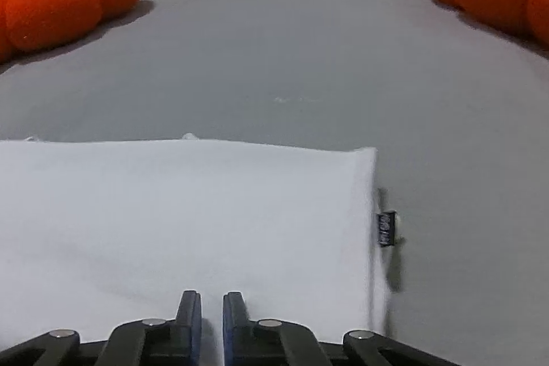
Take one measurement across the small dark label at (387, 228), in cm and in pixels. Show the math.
Real size ≈ 1.7 cm
Opposite edges: (387, 211), (387, 247)
Size in the image = 247 − 211 = 36 px
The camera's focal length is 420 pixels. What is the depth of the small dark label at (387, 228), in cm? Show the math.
Distance = focal length × real size / size in the image = 420 × 1.7 / 36 = 19.8 cm
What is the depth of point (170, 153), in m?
0.25
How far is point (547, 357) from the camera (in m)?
0.14
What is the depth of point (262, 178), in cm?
22.1
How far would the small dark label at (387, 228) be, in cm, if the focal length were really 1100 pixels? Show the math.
Distance = focal length × real size / size in the image = 1100 × 1.7 / 36 = 51.9 cm
